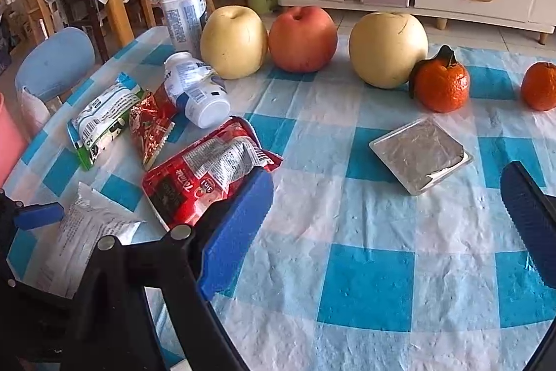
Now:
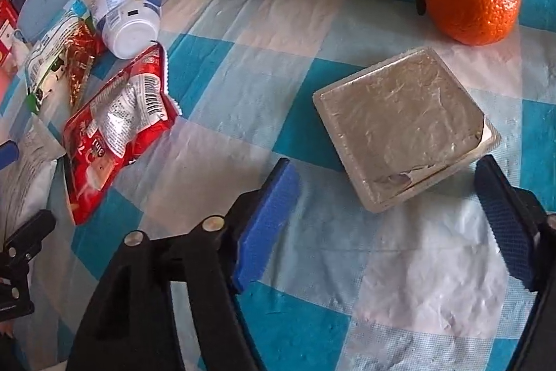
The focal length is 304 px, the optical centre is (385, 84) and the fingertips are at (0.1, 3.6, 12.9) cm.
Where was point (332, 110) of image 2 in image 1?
[382, 151]
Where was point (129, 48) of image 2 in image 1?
[208, 120]
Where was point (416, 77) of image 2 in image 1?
[424, 132]
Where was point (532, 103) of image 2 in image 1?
[483, 138]
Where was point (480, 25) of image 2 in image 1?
[449, 100]
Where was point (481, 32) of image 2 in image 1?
[450, 104]
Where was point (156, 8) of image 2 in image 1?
[225, 92]
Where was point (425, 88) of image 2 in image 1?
[430, 136]
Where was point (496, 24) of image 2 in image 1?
[458, 98]
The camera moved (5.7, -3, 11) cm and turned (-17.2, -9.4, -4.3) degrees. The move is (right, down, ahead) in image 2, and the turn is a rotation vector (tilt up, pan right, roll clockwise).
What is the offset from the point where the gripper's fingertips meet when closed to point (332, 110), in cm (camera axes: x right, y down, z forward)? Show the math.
Match in image 1: (382, 151)
Lens distortion: small
Without the rotation = (382, 151) rotated by (17.2, 9.4, 4.3) degrees = (431, 60)
Parallax in x = 431 - 332 = 99 px
Pixels from centre = 431 - 385 = 46 px
Depth = (focal length * move right - pixels from centre * move ahead) / parallax = (304 * 5.7 - 46 * 11) / 99 = (1732.8 - 506) / 99 = 1226.8 / 99 = 12.4 cm
Right of the camera = (x - centre x) * depth / focal length = (332 - 385) * 12.4 / 304 = -2.2 cm
Down from the camera = (y - centre y) * depth / focal length = (110 - 84) * 12.4 / 304 = 1.1 cm
Offset = (right, down, depth) - fingertips = (-2.2, 1.1, 12.4) - (0.1, 3.6, 12.9) = (-2.3, -2.5, -0.5) cm
Would the fingertips close on that exact spot? no
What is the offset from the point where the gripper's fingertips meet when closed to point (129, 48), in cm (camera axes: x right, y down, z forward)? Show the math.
Match in image 1: (208, 120)
Lens distortion: too large to triangulate
Estimated depth ≈ 15.1 cm
Right of the camera ≈ -17.5 cm
Down from the camera ≈ -2.5 cm
Offset = (right, down, depth) - fingertips = (-17.5, -2.5, 15.1) - (0.1, 3.6, 12.9) = (-17.6, -6.1, 2.2) cm
Would the fingertips close on that exact spot? no
